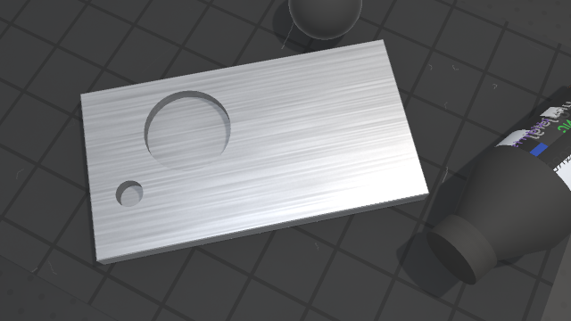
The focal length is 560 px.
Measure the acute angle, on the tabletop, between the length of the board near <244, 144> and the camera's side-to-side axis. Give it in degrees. 12 degrees
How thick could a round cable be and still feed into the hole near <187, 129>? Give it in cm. 4.5 cm
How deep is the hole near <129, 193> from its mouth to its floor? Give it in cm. 0.9 cm
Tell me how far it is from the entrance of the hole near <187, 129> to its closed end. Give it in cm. 0.8 cm
